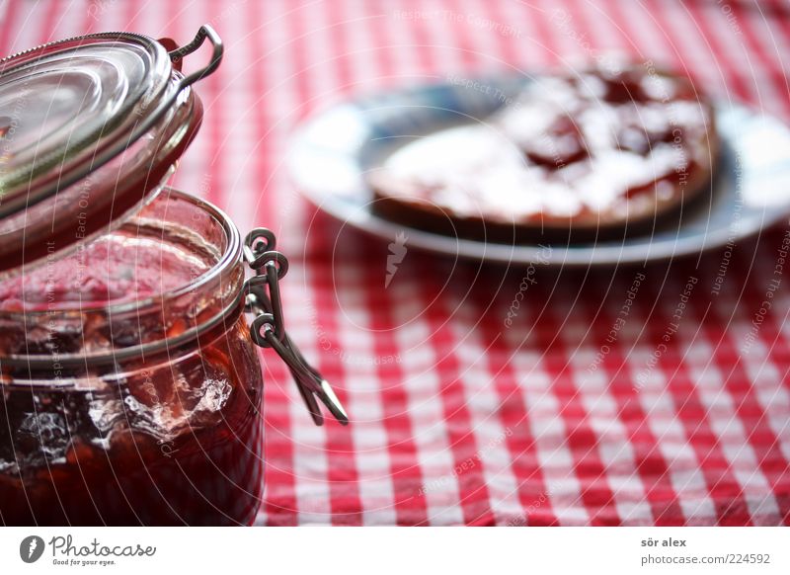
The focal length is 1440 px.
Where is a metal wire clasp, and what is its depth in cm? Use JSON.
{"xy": [276, 322], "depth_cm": 37.1}
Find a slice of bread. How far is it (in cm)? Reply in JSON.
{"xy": [560, 161], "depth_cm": 51.5}
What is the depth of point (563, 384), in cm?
45.3
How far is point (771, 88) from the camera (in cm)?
61.3
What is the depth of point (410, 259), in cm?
50.5
